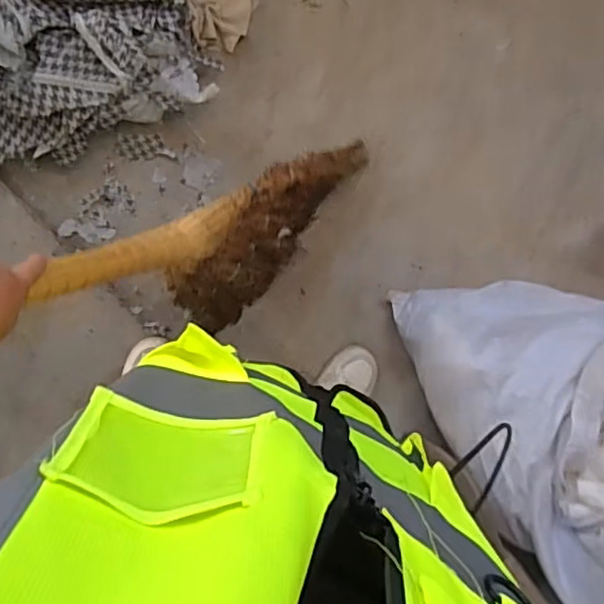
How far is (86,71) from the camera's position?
1.039 m

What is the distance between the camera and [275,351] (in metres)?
1.269

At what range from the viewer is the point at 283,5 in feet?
4.009

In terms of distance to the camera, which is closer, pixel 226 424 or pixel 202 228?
pixel 226 424

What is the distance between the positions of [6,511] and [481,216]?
122.8 cm

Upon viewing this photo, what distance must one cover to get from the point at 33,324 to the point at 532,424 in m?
0.961

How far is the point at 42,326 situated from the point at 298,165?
598mm

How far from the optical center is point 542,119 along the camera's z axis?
1.324 m

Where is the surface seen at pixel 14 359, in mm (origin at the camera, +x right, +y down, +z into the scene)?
(-568, 105, 1160)

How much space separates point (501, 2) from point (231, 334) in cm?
95.8

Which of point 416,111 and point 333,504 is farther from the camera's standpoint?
point 416,111

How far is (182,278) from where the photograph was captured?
0.935m

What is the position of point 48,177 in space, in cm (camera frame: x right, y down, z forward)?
(-52.3, -25.9, 116.3)

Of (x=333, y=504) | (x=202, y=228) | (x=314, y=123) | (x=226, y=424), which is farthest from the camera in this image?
(x=314, y=123)

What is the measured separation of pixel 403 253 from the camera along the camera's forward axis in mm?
1295

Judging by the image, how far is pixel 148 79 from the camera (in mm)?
1099

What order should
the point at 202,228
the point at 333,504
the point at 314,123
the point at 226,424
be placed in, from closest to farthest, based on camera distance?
the point at 333,504, the point at 226,424, the point at 202,228, the point at 314,123

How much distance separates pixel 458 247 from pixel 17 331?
3.049ft

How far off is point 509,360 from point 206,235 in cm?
65.4

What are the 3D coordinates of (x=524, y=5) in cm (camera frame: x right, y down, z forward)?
(50.2, -67.8, 129.6)

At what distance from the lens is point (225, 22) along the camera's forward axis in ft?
3.863

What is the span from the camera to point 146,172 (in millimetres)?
1204

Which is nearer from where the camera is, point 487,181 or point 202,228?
point 202,228
